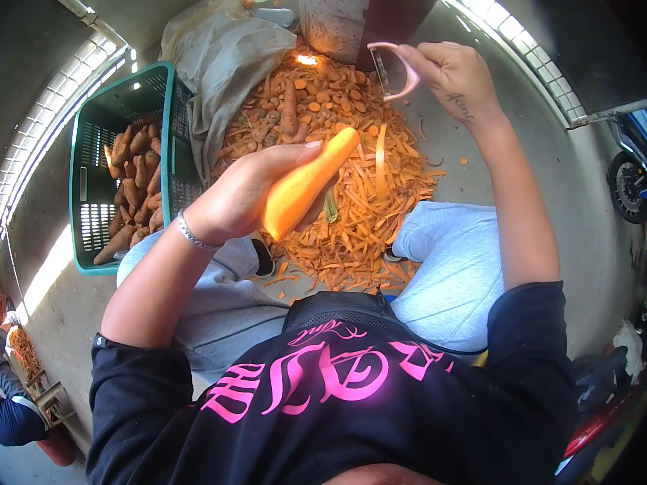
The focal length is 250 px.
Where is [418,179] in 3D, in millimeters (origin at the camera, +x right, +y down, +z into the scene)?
(295, -194, 712)

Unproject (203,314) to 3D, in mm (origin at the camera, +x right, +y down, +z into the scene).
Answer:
(-165, 101, 306)

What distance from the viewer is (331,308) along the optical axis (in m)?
0.340

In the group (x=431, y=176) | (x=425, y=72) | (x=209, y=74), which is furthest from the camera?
(x=431, y=176)

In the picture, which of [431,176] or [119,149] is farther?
[431,176]

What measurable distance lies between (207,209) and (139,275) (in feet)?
0.353

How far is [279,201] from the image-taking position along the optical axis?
176 mm

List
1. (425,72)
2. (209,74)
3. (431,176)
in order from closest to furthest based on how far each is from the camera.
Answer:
1. (425,72)
2. (209,74)
3. (431,176)

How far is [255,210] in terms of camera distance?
17.8cm

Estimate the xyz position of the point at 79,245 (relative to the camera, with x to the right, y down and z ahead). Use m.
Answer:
(-0.624, 0.007, 0.405)

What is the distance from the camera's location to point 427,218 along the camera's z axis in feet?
1.855

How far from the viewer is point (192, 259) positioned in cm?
19.7

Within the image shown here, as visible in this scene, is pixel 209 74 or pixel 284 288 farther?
pixel 284 288

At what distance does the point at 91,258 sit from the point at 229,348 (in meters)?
0.501

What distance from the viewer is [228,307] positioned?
13.10 inches

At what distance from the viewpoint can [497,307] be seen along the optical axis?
0.854 feet

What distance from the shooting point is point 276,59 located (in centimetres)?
54.3

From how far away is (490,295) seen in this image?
30.3 centimetres

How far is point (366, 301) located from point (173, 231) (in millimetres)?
283

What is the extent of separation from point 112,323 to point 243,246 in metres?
0.385

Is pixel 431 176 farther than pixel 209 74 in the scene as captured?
Yes

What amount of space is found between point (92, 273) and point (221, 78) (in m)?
0.572

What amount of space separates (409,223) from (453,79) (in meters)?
0.463
